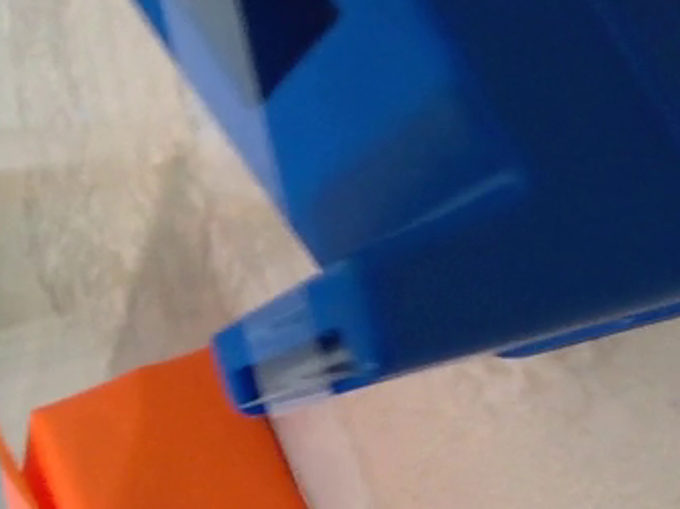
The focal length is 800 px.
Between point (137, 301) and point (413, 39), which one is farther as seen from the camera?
point (137, 301)

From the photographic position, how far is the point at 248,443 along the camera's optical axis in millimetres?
253

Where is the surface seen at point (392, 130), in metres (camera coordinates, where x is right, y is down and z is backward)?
(0.007, -0.016, -0.104)

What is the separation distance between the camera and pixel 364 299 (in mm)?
83

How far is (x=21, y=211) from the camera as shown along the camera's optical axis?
1.644ft

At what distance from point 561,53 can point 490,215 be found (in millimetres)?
24

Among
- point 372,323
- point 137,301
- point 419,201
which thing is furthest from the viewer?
point 137,301

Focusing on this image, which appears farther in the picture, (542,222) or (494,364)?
(494,364)

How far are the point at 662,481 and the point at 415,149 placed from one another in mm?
79

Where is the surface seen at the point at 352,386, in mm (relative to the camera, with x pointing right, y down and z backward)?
(1, 15, -91)

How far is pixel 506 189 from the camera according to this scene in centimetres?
9.3

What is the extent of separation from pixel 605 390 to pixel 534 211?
0.215ft

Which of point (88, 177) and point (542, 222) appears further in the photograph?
point (88, 177)

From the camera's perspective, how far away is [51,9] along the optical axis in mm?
365

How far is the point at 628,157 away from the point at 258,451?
0.182 m

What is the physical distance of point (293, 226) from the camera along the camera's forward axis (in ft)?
0.427

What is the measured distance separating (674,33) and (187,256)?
21.7 centimetres

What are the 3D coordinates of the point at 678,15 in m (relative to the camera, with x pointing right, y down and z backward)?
(0.045, -0.032, -0.107)

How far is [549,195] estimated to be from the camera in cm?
9.3

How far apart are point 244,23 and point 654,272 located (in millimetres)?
65

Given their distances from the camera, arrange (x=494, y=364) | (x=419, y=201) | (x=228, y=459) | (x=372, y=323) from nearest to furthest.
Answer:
(x=372, y=323) → (x=419, y=201) → (x=494, y=364) → (x=228, y=459)

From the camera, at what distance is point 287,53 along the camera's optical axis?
11.4cm

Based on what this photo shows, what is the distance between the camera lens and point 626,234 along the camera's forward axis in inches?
3.82
